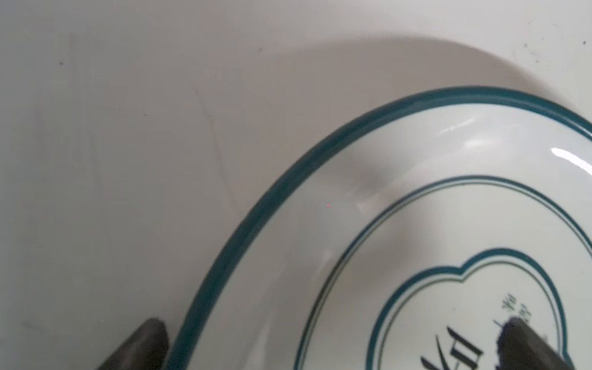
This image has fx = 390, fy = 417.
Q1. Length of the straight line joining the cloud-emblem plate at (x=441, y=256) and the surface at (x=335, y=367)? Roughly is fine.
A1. Roughly 4 centimeters

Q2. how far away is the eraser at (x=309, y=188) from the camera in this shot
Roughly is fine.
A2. No eraser in view

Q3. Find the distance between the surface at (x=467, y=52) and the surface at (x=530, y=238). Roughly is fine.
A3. Roughly 6 centimeters

